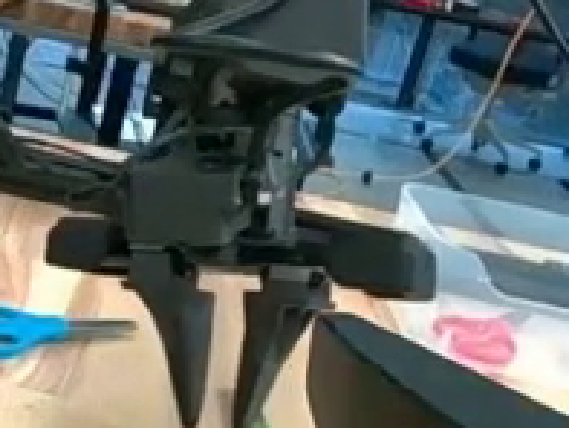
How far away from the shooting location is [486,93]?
4.039 m

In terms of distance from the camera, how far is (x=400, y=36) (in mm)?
3994

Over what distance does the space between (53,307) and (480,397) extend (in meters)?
0.510

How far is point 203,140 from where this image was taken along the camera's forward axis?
444 mm

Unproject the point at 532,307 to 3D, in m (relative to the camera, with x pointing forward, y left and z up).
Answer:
(0.663, -0.154, -0.060)

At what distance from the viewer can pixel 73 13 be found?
1595 millimetres

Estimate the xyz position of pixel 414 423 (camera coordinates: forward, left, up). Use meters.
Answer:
(0.088, -0.011, -0.018)

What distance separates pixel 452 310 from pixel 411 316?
0.094 ft

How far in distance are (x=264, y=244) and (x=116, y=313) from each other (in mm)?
174

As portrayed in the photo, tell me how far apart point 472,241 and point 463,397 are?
0.729 m

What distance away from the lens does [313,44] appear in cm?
40.2

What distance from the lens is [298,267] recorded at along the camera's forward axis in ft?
1.499

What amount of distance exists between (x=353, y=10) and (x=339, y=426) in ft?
1.070

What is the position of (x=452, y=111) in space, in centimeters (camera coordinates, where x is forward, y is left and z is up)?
(413.6, -65.4, 42.2)

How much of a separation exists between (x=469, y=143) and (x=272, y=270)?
3.793m

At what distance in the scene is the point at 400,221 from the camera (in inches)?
29.11

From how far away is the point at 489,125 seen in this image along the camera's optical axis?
13.918 ft

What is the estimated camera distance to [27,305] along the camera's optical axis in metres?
0.565
